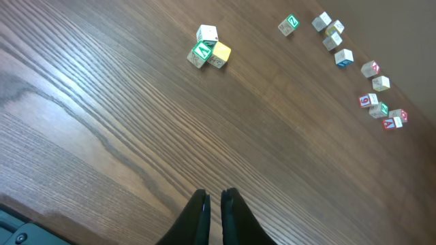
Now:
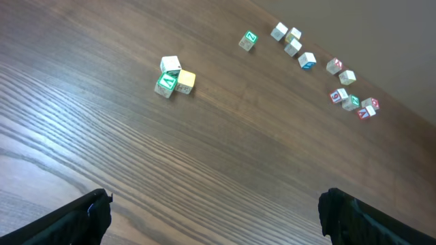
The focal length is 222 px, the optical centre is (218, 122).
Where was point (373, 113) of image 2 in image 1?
[400, 125]
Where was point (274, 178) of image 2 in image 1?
[288, 169]
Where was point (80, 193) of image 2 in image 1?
[102, 145]
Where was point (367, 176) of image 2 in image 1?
[378, 186]
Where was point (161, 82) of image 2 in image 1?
[196, 50]
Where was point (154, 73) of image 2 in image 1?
[189, 39]
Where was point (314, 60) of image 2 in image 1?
[351, 59]
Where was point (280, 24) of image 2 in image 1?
[324, 13]
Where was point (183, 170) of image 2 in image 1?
[202, 143]
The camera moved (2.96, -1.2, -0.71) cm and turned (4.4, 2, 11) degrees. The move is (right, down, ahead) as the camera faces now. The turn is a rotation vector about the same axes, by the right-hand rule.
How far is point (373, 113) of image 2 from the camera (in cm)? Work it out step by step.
Match in image 1: (400, 125)
Lens distortion: small
With the camera's turn undone = (400, 125) rotated by (-4.4, -2, -11) degrees = (386, 109)
Disparity in x = 386 − 373 = 13 px
Pixels from centre = 386 − 218 = 168 px
Depth = (focal length × move right − pixels from centre × move ahead) ÷ disparity = (222 × 2.96 − 168 × (-0.71)) ÷ 13 = (657.12 − (-119.28)) ÷ 13 = 776.4 ÷ 13 = 59.7 cm
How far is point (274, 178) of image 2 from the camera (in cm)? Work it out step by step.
Match in image 1: (288, 169)
Lens distortion: small
With the camera's turn undone = (288, 169) rotated by (-4.4, -2, -11) degrees = (290, 173)
Disparity in x = 290 − 274 = 16 px
Pixels from centre = 290 − 218 = 72 px
Depth = (focal length × move right − pixels from centre × move ahead) ÷ disparity = (222 × 2.96 − 72 × (-0.71)) ÷ 16 = (657.12 − (-51.12)) ÷ 16 = 708.24 ÷ 16 = 44.3 cm
